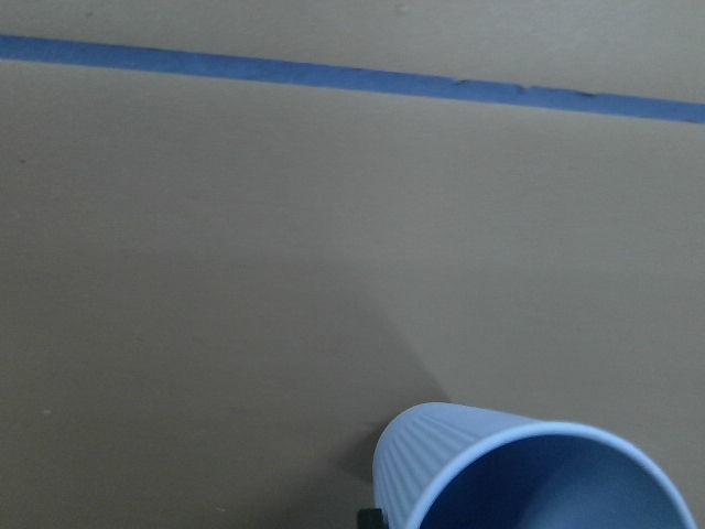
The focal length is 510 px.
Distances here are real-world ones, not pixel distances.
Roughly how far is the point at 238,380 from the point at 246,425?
0.84 inches

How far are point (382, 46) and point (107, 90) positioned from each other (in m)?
0.122

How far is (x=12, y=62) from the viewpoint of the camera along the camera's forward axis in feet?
0.706

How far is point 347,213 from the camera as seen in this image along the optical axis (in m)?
0.235

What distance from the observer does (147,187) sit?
0.225m

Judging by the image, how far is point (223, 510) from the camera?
9.34 inches

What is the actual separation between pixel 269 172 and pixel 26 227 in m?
0.107

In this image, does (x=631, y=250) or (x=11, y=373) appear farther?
(x=631, y=250)

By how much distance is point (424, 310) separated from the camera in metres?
0.242

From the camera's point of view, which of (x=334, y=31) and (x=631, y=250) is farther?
(x=631, y=250)

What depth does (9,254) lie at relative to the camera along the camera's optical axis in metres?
0.220

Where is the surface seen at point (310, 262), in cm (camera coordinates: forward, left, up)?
(23.5, 2.0, 0.2)

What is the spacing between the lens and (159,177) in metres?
0.225

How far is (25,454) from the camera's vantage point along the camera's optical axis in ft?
0.741

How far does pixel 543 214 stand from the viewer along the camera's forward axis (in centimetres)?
24.5

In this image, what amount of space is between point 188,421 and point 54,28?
180 millimetres

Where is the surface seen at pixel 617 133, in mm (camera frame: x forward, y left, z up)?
(246, -127, 64)

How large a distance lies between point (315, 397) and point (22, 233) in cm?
14.7

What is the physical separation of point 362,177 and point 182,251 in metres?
0.088

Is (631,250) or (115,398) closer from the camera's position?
(115,398)

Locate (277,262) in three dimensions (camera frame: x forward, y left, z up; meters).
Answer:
(0.233, 0.035, 0.002)
